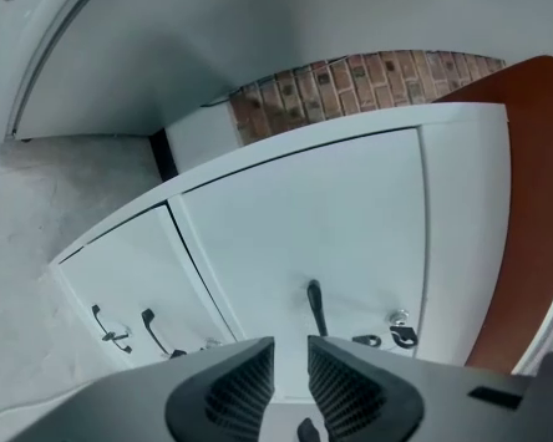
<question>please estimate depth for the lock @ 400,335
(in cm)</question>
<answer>12.3</answer>
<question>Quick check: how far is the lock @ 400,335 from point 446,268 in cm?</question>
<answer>7.0</answer>
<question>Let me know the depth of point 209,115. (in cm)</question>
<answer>63.1</answer>
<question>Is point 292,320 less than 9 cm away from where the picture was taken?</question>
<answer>No.</answer>
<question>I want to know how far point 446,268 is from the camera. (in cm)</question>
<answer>10.6</answer>
